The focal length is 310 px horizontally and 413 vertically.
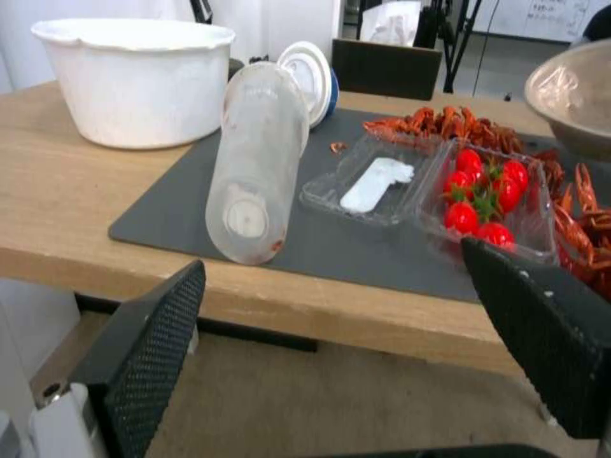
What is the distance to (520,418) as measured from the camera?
3.652 ft

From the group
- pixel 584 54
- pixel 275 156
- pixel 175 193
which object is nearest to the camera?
pixel 275 156

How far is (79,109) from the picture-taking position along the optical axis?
1.195 ft

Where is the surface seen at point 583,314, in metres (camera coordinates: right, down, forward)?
(0.065, 0.014, 0.072)

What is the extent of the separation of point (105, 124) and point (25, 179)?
0.293ft

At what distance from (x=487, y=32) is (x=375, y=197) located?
106.74 inches

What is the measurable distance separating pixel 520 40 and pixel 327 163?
2825 mm

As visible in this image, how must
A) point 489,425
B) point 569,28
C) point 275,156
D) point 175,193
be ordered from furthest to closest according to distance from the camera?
point 569,28 → point 489,425 → point 175,193 → point 275,156

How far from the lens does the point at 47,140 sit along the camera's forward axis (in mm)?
391

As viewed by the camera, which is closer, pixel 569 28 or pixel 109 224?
pixel 109 224

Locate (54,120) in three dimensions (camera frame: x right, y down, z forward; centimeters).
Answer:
(-35.7, -12.0, 44.0)

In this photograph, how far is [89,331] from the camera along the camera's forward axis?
1.218m

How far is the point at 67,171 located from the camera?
334 mm

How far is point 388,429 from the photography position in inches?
40.66

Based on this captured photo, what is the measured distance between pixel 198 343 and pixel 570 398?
1260 millimetres

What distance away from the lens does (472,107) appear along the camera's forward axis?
0.706 meters

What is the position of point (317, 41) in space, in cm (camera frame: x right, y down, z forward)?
(3.3, -35.2, 75.8)

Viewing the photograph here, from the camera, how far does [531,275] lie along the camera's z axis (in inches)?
3.36

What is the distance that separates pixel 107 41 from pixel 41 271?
332mm

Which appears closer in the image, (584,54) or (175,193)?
(175,193)

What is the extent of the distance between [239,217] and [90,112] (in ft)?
0.865

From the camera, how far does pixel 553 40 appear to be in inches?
92.74

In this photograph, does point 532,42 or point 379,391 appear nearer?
point 379,391
